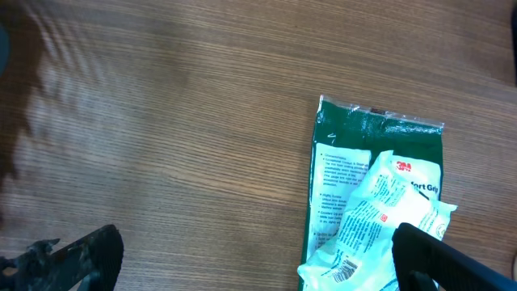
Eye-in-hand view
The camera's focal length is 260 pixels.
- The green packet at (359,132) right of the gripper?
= yes
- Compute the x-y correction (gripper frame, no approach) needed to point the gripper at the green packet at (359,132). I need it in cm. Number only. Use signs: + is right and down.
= 9.6, 2.6
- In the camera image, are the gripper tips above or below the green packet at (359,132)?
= below
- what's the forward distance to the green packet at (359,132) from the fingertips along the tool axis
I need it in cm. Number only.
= 16.0
